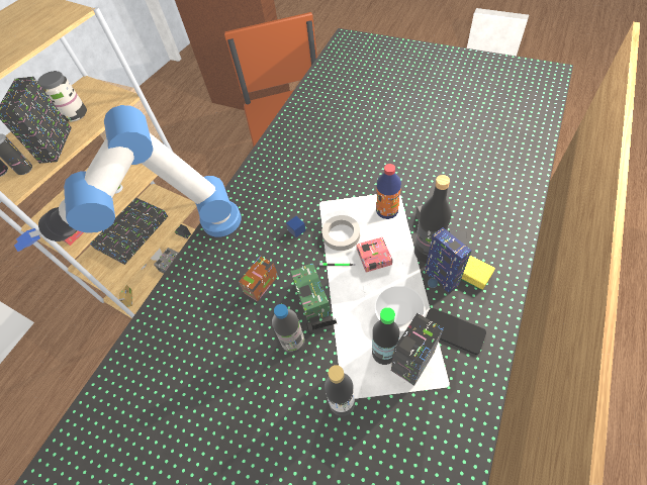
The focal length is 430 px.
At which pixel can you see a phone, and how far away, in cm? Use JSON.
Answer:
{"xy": [458, 331], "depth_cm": 106.8}

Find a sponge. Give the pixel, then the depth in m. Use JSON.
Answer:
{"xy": [477, 273], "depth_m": 1.124}

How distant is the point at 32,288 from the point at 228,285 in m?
1.70

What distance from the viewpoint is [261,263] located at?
3.802ft

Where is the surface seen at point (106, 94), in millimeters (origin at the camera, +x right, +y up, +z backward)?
(-808, 552, -1596)

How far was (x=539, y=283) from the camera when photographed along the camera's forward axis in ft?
5.29

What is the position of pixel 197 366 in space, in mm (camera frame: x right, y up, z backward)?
(-319, -314, -1087)

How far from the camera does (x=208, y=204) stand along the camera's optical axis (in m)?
1.19

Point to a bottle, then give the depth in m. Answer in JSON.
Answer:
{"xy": [433, 217], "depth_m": 1.034}

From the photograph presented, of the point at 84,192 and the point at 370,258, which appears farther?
the point at 370,258

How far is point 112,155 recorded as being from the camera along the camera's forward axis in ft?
3.09

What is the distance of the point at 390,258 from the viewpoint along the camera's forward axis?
1.18 m

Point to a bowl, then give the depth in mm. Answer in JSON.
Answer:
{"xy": [401, 304], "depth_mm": 1127}

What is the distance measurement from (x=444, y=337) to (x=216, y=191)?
728 millimetres

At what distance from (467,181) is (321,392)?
2.573 ft

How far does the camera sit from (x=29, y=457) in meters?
1.82

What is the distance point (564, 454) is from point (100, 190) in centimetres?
111.7

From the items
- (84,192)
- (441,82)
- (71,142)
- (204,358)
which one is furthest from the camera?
(441,82)

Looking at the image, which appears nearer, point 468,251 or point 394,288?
point 468,251

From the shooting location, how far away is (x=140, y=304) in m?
2.17

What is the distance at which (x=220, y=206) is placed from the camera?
1.22 meters
